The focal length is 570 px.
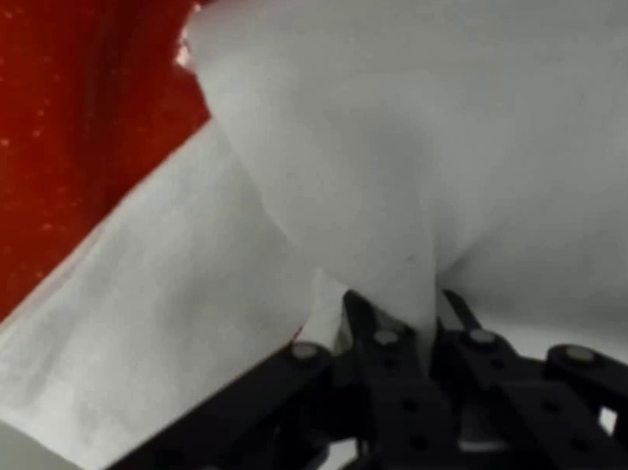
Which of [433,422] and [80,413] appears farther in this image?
[80,413]

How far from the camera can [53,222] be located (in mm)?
152

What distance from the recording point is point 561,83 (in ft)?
0.527

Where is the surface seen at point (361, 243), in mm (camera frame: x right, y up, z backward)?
(13, -2, -163)

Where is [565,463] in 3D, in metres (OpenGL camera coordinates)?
(0.037, -0.034, -0.085)

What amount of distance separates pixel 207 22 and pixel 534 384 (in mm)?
115

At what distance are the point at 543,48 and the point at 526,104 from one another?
15 millimetres

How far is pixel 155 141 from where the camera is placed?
16.0 cm

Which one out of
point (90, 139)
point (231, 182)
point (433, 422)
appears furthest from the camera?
point (231, 182)

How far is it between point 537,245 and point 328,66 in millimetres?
84

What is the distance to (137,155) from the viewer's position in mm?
161

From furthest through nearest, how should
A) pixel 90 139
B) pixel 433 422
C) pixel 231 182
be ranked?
1. pixel 231 182
2. pixel 90 139
3. pixel 433 422

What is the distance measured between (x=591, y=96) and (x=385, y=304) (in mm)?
83

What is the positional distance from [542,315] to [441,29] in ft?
0.310

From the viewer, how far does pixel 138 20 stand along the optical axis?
0.140 meters

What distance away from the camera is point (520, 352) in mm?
186

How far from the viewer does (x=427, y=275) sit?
16.0cm

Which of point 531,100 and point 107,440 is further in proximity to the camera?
point 107,440

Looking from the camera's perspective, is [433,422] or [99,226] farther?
[99,226]

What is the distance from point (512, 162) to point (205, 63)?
0.091m

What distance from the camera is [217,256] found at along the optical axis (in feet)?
0.579

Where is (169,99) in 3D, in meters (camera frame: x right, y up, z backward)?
(-0.040, 0.037, -0.155)

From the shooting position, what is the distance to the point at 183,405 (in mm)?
186
